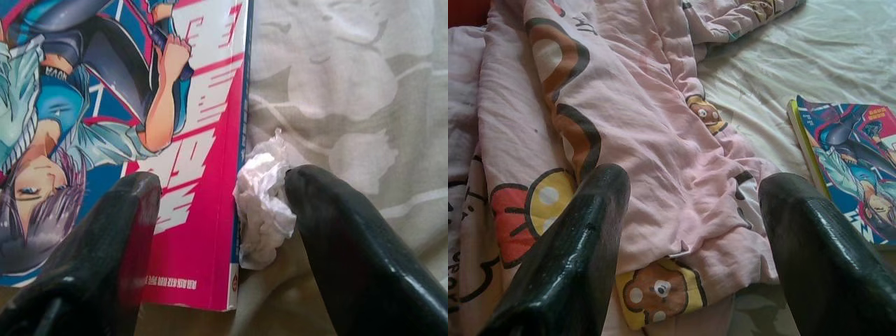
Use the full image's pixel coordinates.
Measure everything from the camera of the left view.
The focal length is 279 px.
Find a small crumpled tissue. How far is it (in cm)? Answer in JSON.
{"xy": [265, 199], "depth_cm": 10.0}
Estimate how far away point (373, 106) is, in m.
0.107
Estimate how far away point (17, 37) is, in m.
0.145
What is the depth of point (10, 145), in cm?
13.1
